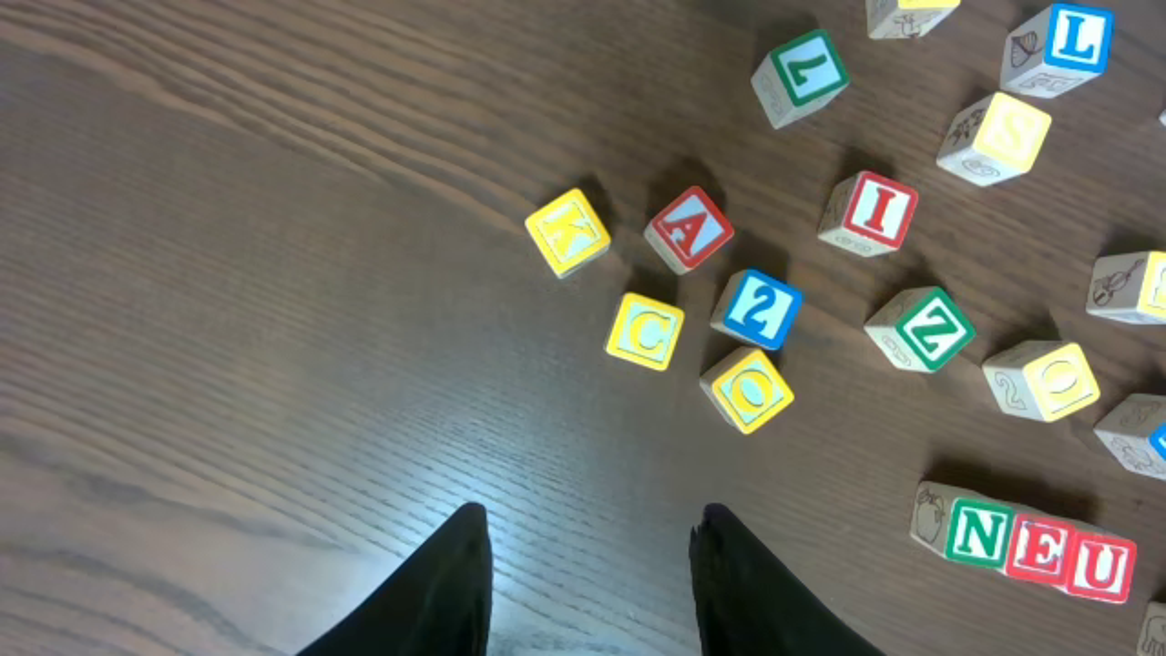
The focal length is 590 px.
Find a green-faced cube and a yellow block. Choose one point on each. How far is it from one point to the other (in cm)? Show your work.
Green-faced cube: at (798, 79), depth ≈ 27.4 cm
Yellow block: at (565, 226), depth ≈ 27.2 cm
Gap across the image ≈ 12.9 cm
Depth gap = 27.4 − 27.2 = 0.2 cm
Total distance = √(gap across the image² + depth gap²) = √(12.9² + 0.2²) = 12.9 cm
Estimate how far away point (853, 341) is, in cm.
30.5
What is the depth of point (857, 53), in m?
0.305
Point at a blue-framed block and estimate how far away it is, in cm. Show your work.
Location: (1053, 61)
Edges: (1048, 33), (1110, 43)
Size in pixels = √((1110 − 1048)² + (43 − 33)²) = 63 px
Physical size ≈ 2.9 cm
Depth = focal length × physical size / size in pixels = 590 × 2.9 / 63 = 27.2 cm
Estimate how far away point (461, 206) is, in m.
0.301
